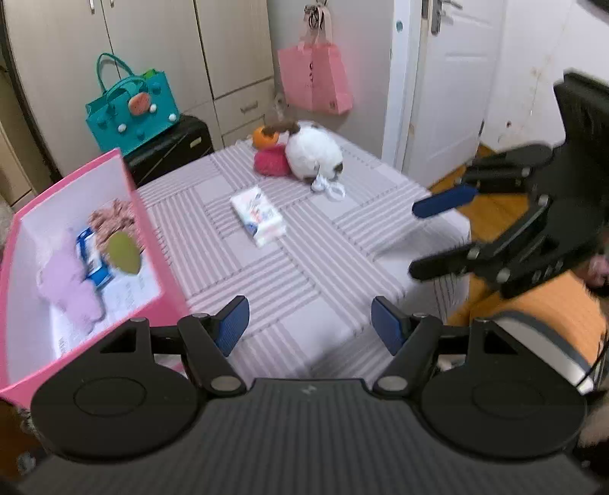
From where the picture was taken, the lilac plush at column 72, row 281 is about 0.246m away.
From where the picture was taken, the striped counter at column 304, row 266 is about 0.317m away.
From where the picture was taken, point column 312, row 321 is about 0.271m away.
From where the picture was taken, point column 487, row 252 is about 0.141m away.
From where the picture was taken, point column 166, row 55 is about 0.818m away.
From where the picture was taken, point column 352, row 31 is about 0.783m away.
